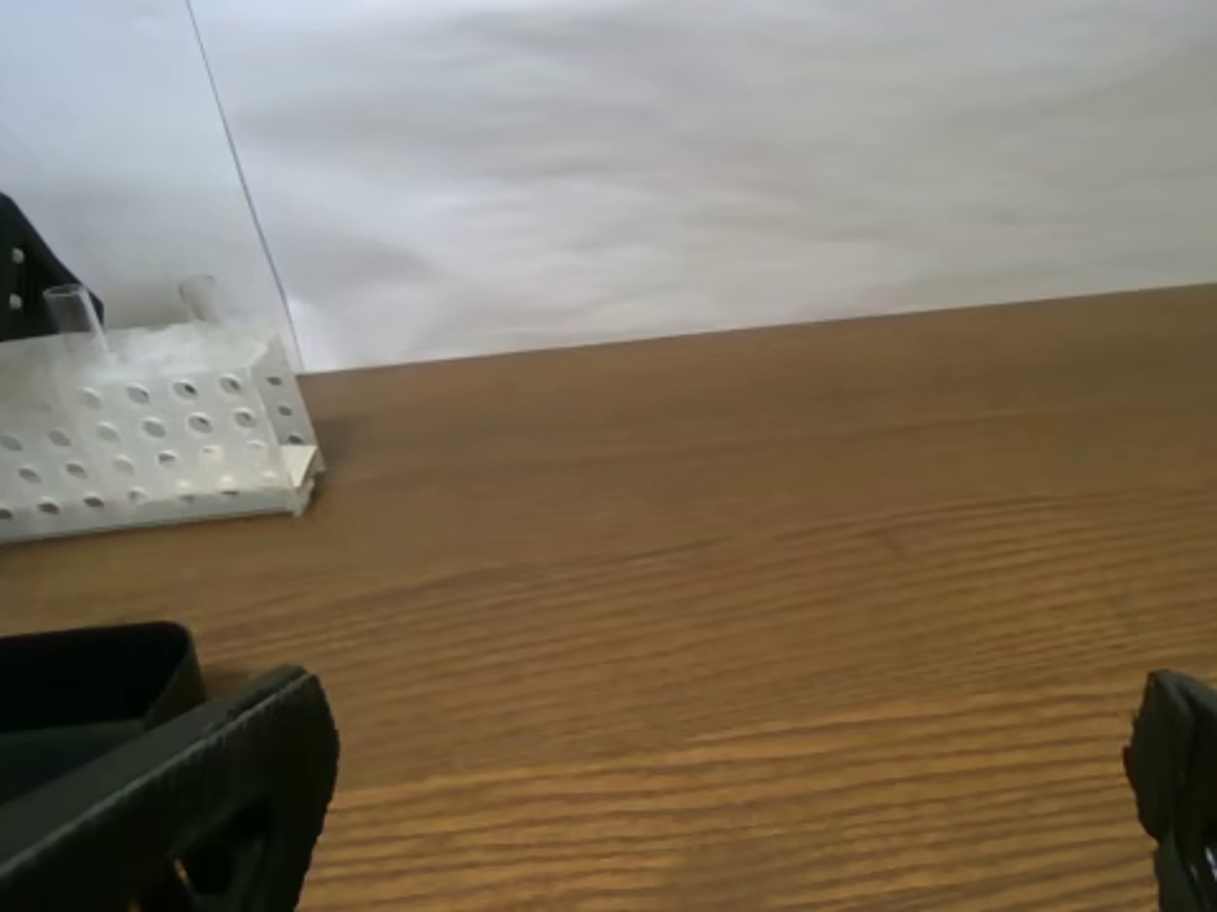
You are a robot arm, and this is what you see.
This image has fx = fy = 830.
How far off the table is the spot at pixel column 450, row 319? 3.1 cm
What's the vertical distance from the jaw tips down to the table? 17.2 cm
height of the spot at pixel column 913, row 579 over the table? 0.0 cm
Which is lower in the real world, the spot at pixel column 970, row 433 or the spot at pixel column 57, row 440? The spot at pixel column 970, row 433
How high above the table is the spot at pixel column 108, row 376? 8.6 cm
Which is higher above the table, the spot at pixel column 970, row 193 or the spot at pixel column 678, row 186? The spot at pixel column 678, row 186
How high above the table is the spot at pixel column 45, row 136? 17.1 cm
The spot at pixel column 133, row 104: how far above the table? 18.6 cm
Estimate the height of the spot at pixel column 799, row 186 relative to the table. 10.4 cm
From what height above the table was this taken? 25.0 cm
